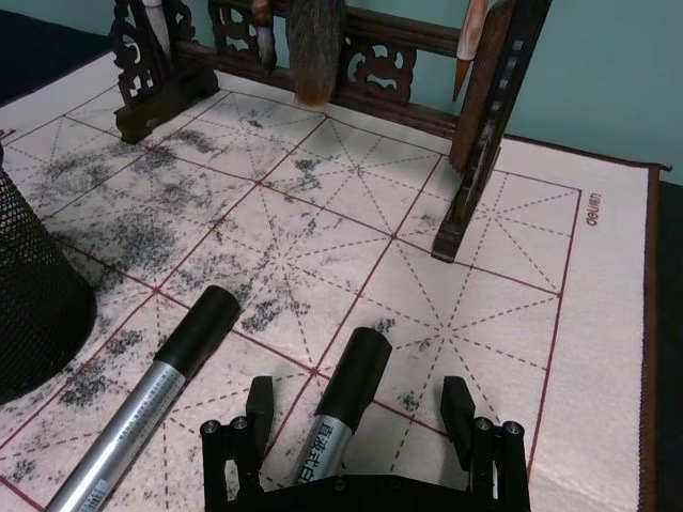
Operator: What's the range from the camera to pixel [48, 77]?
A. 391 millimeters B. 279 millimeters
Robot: A
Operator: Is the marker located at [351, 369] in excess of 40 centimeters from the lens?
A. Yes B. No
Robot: B
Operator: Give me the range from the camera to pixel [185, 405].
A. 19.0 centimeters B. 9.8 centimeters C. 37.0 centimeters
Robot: A
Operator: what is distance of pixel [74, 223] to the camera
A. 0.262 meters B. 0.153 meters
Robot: A
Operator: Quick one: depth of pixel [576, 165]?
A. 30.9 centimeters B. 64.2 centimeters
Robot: A
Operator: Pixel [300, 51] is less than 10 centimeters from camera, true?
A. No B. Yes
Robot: A
